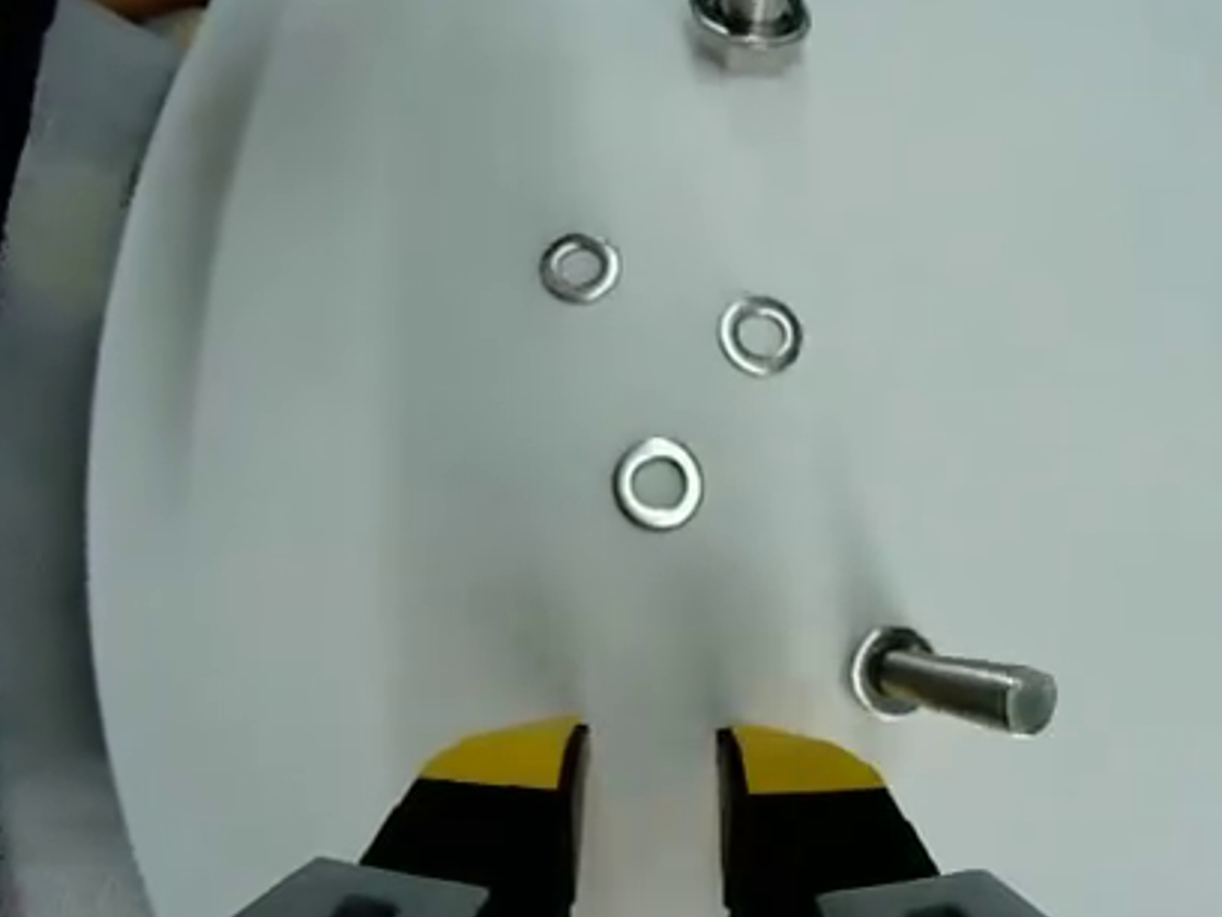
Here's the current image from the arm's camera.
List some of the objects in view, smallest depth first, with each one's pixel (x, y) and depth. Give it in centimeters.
1. silver metal bolt: [894, 672], 11.2 cm
2. silver metal washer: [864, 663], 12.2 cm
3. silver metal washer: [648, 451], 13.8 cm
4. silver metal washer: [756, 364], 14.1 cm
5. silver metal washer: [552, 271], 15.0 cm

